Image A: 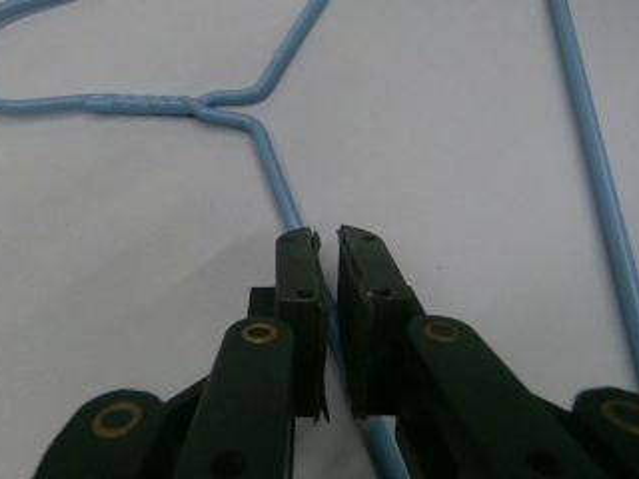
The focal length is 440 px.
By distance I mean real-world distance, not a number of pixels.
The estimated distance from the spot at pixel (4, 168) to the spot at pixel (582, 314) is 16.6 centimeters.
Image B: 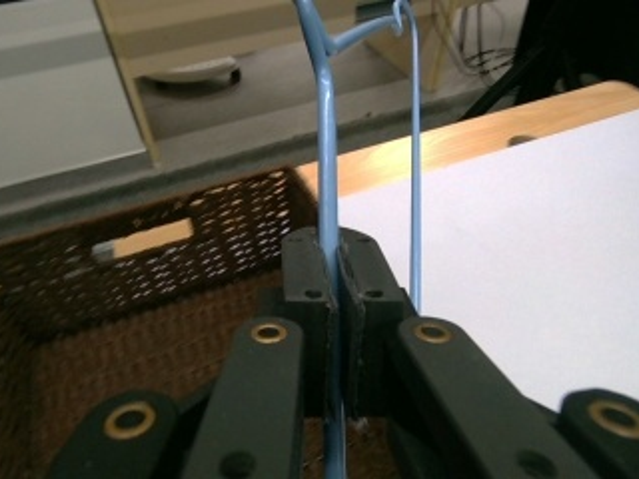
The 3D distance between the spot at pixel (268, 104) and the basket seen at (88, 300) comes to 149.6 centimeters.
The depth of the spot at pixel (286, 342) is 6.9 centimeters.
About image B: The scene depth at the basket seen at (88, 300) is 35.8 centimeters.
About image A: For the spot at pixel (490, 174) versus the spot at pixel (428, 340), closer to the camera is the spot at pixel (428, 340).
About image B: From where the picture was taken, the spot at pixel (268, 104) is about 173.1 centimeters away.
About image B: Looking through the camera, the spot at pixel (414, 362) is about 6.7 centimeters away.
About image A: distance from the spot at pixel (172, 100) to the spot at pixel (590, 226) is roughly 12.7 centimeters
